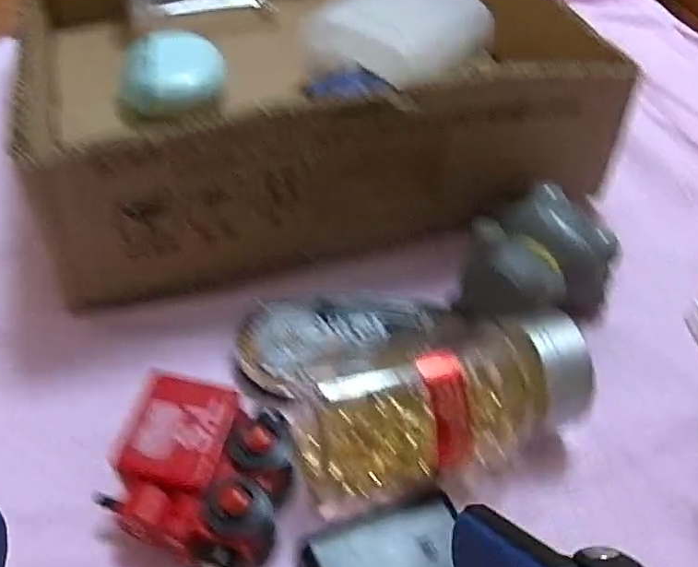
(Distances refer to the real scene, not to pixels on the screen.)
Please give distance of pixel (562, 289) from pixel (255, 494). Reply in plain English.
Around 0.13 m.
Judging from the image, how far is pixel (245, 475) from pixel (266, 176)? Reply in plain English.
Somewhere around 0.10 m.
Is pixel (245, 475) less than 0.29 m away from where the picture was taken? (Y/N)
Y
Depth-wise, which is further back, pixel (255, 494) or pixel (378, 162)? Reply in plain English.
The more distant is pixel (378, 162).
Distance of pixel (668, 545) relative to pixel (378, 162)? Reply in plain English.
Close to 0.17 m.
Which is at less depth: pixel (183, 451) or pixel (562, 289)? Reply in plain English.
That would be pixel (183, 451).
